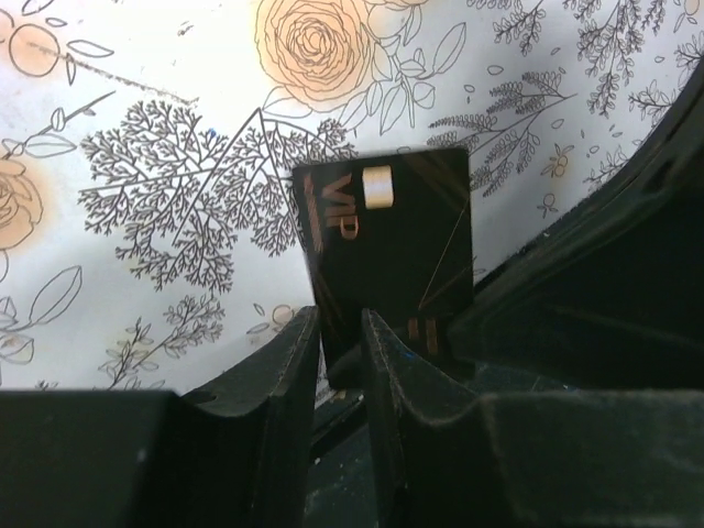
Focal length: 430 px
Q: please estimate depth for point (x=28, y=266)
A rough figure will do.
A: 121 millimetres
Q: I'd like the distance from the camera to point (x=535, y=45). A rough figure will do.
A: 163 millimetres
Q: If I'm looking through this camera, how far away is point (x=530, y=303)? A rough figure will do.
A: 124 millimetres
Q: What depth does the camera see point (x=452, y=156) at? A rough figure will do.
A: 156 millimetres
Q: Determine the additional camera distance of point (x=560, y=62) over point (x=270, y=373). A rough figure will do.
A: 80 millimetres
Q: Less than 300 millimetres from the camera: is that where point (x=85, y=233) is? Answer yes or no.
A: yes
